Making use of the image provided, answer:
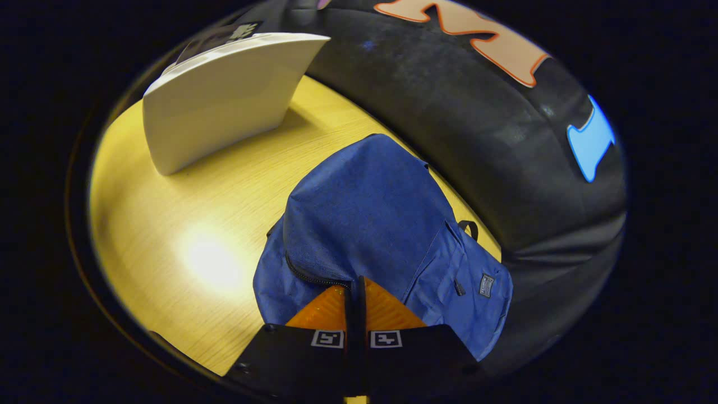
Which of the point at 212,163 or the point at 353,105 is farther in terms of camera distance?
the point at 353,105

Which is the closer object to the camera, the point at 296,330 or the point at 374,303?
the point at 296,330

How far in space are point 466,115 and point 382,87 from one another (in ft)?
0.662

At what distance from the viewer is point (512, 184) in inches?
11.98

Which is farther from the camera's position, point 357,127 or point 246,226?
point 357,127

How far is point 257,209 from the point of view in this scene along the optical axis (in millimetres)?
203

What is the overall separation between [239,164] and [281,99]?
5.16 inches

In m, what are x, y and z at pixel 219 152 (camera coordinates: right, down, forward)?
(-0.218, -0.097, 0.205)

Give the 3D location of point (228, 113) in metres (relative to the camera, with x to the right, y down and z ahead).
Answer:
(-0.176, -0.143, 0.160)

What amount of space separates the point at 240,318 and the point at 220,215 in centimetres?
14.5

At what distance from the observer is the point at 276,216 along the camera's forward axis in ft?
0.688

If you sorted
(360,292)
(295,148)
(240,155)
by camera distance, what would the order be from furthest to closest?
(295,148) → (240,155) → (360,292)

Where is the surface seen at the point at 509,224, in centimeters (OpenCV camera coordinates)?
(42.6, 5.6, 37.6)

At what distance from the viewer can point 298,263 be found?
0.425 feet

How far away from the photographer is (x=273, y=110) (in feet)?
0.746

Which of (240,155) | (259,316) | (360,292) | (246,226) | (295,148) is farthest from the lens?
(295,148)

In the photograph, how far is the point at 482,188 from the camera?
1.217 ft

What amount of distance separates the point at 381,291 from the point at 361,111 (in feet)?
1.479

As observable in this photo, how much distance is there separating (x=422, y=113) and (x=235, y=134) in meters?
0.369

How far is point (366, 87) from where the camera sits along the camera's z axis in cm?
35.5

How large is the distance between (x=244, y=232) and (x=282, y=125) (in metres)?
0.224

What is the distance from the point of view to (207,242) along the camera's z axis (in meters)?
0.154

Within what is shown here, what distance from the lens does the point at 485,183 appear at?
1.163 ft
